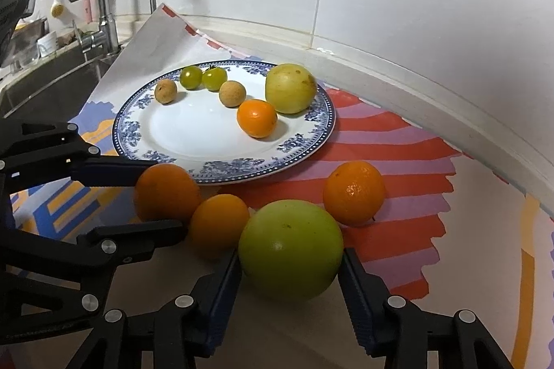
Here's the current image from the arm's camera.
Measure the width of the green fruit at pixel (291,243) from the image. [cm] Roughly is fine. 4cm.
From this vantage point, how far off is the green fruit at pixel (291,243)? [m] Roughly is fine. 0.10m.
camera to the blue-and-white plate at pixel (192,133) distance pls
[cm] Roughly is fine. 21cm.
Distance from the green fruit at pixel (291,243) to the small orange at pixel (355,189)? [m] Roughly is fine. 0.06m.
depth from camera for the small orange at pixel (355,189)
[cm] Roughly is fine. 14cm.
